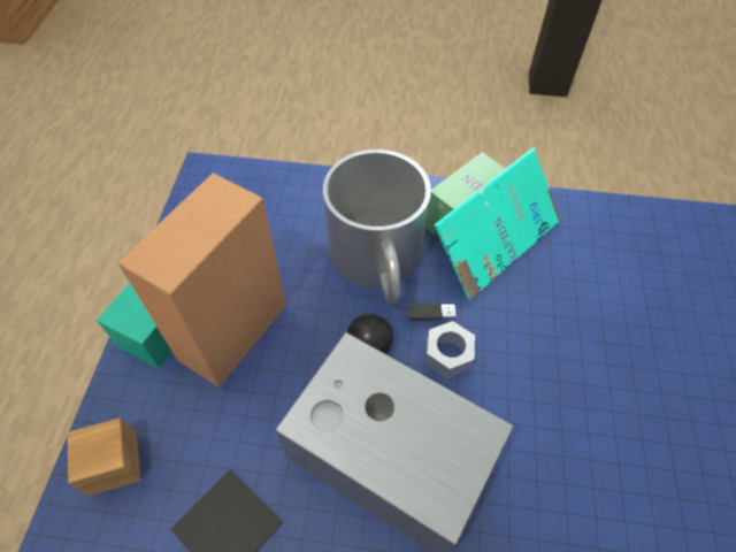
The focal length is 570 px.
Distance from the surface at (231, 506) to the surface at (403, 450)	14.0 centimeters
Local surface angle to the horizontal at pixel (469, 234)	50 deg
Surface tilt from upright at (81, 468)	90 deg
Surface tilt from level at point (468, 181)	0 deg
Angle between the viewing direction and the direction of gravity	34 deg
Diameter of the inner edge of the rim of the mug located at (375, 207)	8.4 centimeters
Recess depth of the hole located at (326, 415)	0.5 centimeters
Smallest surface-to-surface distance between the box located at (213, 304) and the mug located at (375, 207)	5.8 centimeters
